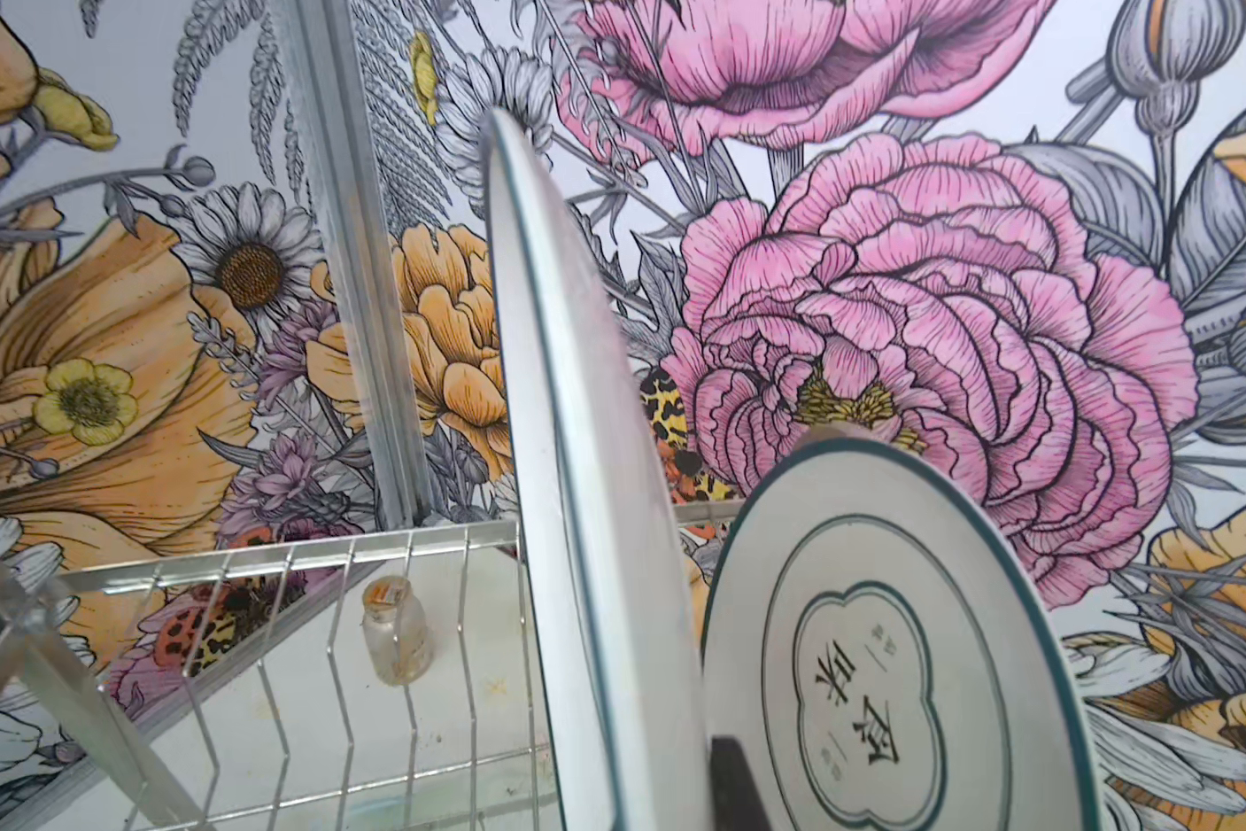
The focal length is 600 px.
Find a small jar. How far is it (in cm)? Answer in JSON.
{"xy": [395, 619], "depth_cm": 50.4}
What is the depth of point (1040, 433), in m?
0.36
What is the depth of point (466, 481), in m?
0.66
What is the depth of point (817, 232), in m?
0.37
